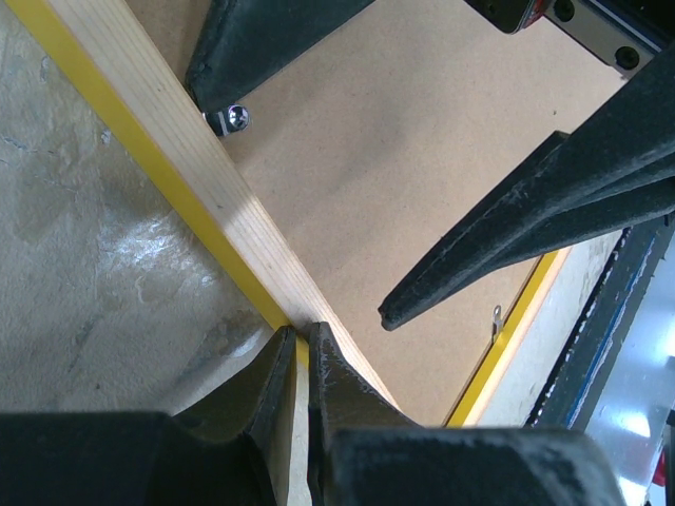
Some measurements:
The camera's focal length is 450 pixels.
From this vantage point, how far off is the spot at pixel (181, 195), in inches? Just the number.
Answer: 4.7
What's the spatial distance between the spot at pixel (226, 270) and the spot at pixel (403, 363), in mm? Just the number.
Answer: 106
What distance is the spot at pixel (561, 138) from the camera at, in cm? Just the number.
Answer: 7.2
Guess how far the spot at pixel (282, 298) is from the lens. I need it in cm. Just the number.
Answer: 13.8
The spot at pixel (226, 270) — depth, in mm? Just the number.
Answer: 141
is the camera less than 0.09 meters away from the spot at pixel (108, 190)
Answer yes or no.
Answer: no
